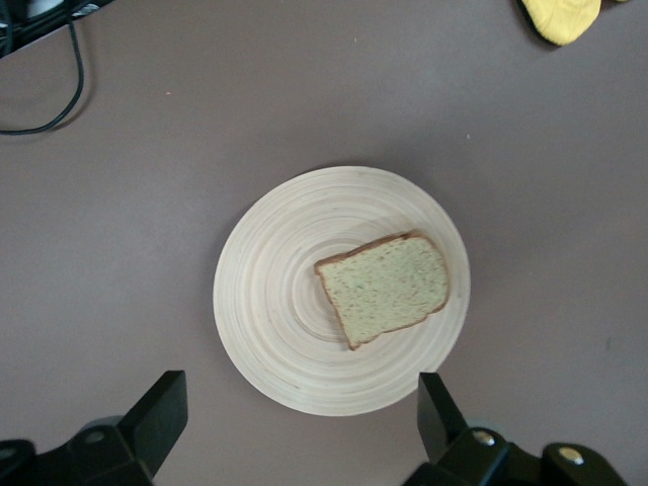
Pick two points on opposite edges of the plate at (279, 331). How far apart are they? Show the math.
Physical size ≈ 30.9 cm
Edges: (250, 381), (432, 199)
Size in pixels = √((432 − 250)² + (381 − 199)²) = 257 px
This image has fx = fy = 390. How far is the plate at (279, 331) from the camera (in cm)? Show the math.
Depth = focal length × physical size ÷ size in pixels = 390 × 30.9 ÷ 257 = 46.9 cm
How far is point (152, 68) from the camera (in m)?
0.42
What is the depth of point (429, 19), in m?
0.46
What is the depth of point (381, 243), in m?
0.46
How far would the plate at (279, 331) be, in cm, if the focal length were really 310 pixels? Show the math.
Depth = focal length × physical size ÷ size in pixels = 310 × 30.9 ÷ 257 = 37.3 cm
